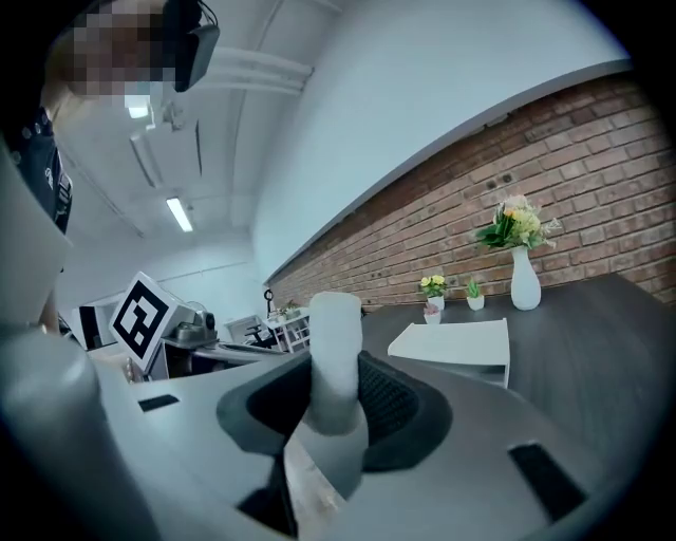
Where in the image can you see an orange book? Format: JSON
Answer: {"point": null}
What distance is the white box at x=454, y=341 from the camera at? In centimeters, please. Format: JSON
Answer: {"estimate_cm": 27.5}
